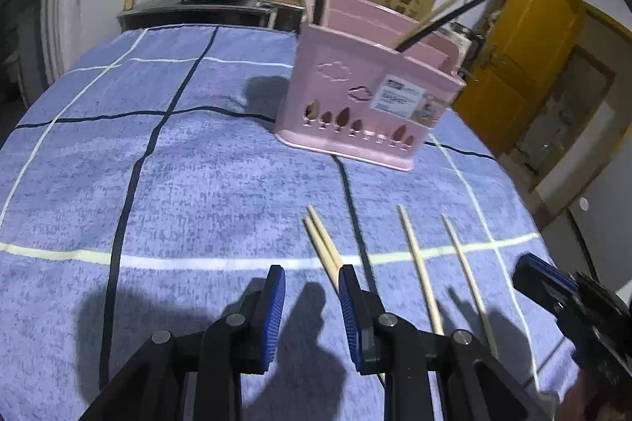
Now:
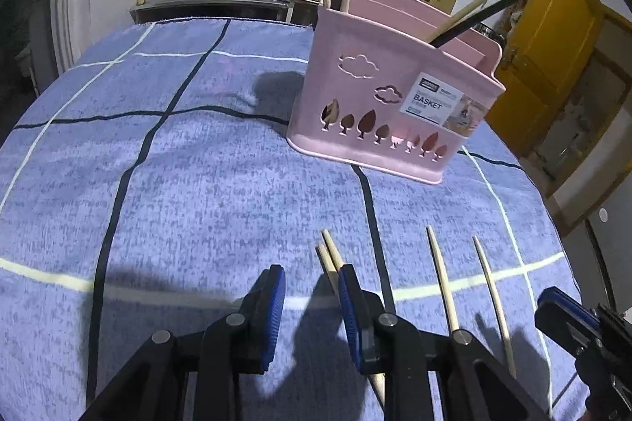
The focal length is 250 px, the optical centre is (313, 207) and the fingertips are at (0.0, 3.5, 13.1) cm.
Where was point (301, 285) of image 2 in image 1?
[291, 250]
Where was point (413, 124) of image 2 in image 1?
[383, 118]
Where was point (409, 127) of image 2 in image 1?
[379, 121]
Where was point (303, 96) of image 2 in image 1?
[288, 97]
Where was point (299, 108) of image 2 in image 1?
[285, 108]
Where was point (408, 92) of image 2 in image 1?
[377, 91]
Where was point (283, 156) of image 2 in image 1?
[272, 148]
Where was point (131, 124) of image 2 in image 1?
[137, 123]
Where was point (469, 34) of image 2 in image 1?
[433, 38]
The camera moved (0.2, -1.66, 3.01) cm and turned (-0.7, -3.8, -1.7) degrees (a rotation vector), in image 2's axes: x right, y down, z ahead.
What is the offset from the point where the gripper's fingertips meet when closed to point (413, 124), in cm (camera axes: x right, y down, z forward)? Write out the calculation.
Match in image 1: (383, 118)
Lens distortion: too large to triangulate
Depth by eye ≈ 16.6 cm
Right of the camera ≈ 7.3 cm
Down from the camera ≈ -6.1 cm
Offset = (right, down, depth) − fingertips = (7.3, -6.1, 16.6) − (0.0, 3.5, 13.1) = (7.3, -9.6, 3.5) cm
Between the fingers? no
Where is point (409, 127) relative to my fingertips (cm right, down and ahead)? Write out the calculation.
Match in image 1: (379, 121)
Lens distortion: small
Corrected for the turn = (379, 121) rotated by (0.7, 3.8, 1.7) degrees = (400, 118)
Parallax in x = 400 − 409 = -9 px, too small to triangulate
Depth by eye ≈ 16.9 cm
Right of the camera ≈ 7.1 cm
Down from the camera ≈ -5.9 cm
Offset = (right, down, depth) − fingertips = (7.1, -5.9, 16.9) − (0.0, 3.5, 13.1) = (7.1, -9.4, 3.8) cm
Between the fingers? no
